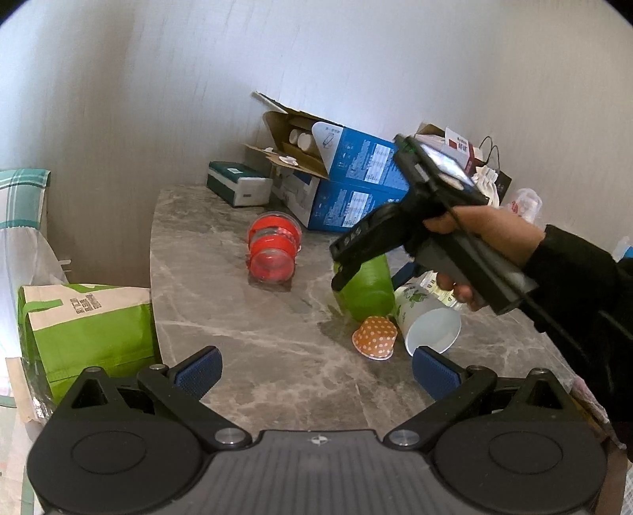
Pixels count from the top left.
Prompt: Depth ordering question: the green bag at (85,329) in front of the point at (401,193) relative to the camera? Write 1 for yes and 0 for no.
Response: 1

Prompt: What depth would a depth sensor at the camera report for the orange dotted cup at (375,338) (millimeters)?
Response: 297 mm.

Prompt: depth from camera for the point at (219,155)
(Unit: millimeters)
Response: 623 mm.

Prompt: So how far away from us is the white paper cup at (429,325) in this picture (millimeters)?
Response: 299 mm.

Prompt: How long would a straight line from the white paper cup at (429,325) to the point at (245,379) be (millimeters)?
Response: 195 mm.

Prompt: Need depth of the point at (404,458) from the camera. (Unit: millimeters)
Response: 52 mm.

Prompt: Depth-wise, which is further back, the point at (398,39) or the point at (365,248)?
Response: The point at (398,39).

